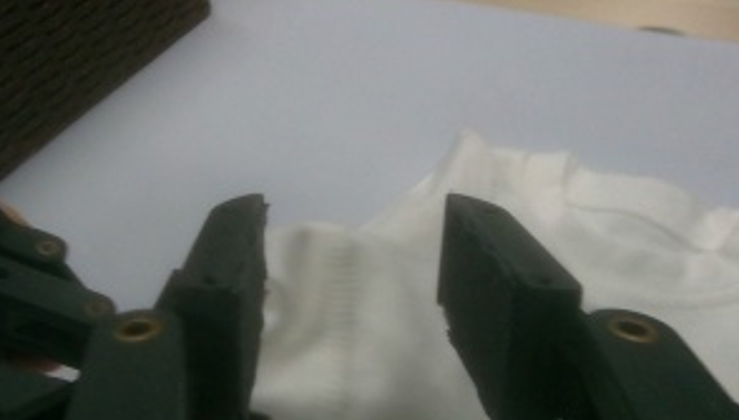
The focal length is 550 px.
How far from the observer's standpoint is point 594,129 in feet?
1.014

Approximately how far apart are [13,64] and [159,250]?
0.167 meters

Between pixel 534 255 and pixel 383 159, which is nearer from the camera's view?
pixel 534 255

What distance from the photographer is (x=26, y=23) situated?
322 mm

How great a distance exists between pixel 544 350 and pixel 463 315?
1.7cm

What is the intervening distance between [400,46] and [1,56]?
0.262 metres

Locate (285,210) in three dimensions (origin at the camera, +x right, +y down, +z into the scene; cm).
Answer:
(-4.6, 0.0, 29.4)

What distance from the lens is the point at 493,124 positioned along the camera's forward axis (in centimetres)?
32.1

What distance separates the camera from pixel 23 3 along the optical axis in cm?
31.7

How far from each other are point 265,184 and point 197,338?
0.796 ft

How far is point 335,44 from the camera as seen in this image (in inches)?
15.69

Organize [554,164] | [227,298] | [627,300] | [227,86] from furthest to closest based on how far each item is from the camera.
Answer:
[227,86] > [554,164] > [627,300] > [227,298]

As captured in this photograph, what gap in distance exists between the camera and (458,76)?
35.5 cm

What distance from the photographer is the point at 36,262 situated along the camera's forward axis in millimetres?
140

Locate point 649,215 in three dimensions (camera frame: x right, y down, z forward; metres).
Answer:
(0.121, 0.002, 0.253)

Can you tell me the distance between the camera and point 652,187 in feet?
0.863

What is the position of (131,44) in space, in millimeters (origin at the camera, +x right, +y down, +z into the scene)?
(-179, -126, 393)

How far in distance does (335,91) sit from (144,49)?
165 millimetres

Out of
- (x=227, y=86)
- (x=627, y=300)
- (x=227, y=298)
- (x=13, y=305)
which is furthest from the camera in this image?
(x=227, y=86)

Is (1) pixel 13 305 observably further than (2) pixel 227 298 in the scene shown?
Yes

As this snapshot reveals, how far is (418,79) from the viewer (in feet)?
1.173

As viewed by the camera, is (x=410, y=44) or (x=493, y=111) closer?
(x=493, y=111)

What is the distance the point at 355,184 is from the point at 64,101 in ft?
0.733
